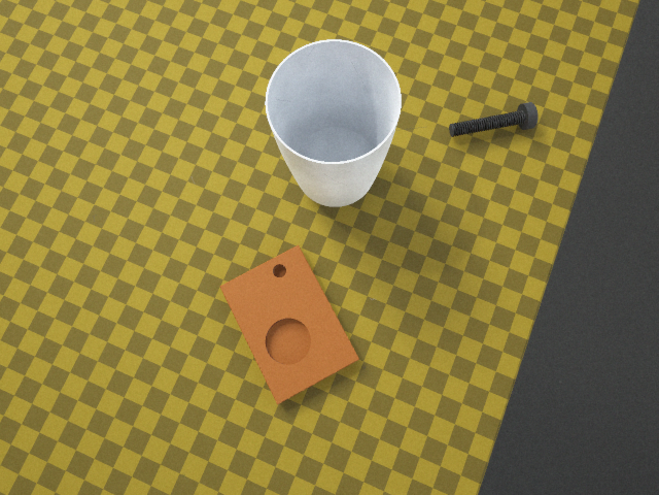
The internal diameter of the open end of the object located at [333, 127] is 7.1 cm.
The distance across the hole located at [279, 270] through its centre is 0.9 cm.
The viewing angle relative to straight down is 12 degrees.
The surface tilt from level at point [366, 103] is 86 degrees.
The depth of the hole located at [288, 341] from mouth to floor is 0.6 cm.
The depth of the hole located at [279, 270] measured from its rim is 0.7 cm.
